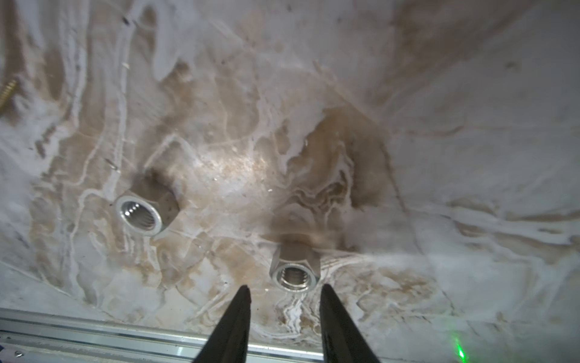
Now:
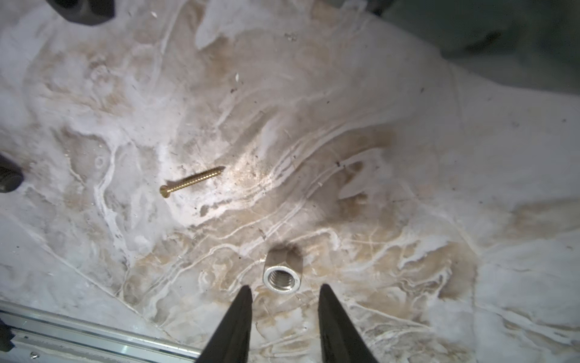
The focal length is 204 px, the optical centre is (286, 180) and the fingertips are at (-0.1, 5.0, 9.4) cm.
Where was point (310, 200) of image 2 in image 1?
[130, 96]
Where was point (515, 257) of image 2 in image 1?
[431, 111]
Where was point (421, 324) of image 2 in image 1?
[350, 252]
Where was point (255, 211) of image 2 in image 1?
[85, 134]
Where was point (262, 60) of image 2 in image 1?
out of view
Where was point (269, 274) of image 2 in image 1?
[123, 212]
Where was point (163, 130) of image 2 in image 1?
out of view
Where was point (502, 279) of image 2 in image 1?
[427, 155]
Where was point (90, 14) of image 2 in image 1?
out of view
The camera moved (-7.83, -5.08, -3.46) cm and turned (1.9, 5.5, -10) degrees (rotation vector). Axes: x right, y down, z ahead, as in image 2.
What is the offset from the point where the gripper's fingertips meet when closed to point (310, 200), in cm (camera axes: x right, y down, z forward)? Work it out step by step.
In image 1: (130, 96)
Lens distortion: small
Without the rotation = (130, 96) rotated by (-1.9, -5.5, 10) degrees = (118, 68)
Shift in x = 118 − 310 = -192 px
Pixels from centre = 118 − 286 = -168 px
Depth = (focal length × move right − pixels from centre × move ahead) ÷ shift = (204 × (-7.83) − (-168) × (-3.46)) ÷ (-192) = (-1597.32 − 581.28) ÷ (-192) = -2178.6 ÷ (-192) = 11.3 cm
Right of the camera = (x − centre x) × depth ÷ focal length = (310 − 286) × 11.3 ÷ 204 = 1.3 cm
Down from the camera = (y − centre y) × depth ÷ focal length = (200 − 180) × 11.3 ÷ 204 = 1.1 cm
Offset = (right, down, depth) − fingertips = (1.3, 1.1, 11.3) − (-0.1, 5.0, 9.4) = (1.4, -3.9, 1.9) cm
Is that point where the fingertips would close? no
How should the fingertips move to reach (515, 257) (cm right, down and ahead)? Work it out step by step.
In image 1: (431, 111)
Lens distortion: small
Without the rotation = (431, 111) rotated by (-1.9, -5.5, 10) degrees = (411, 145)
Shift in y = 145 − 257 = -112 px
Pixels from centre = 145 − 180 = -35 px
Depth = (focal length × move down − pixels from centre × move ahead) ÷ shift = (204 × (-5.08) − (-35) × (-3.46)) ÷ (-112) = (-1036.32 − 121.1) ÷ (-112) = -1157.42 ÷ (-112) = 10.3 cm
Right of the camera ≈ 11.7 cm
Down from the camera ≈ 3.7 cm
Offset = (right, down, depth) − fingertips = (11.7, 3.7, 10.3) − (-0.1, 5.0, 9.4) = (11.8, -1.3, 0.9) cm
Is that point where the fingertips would close? no
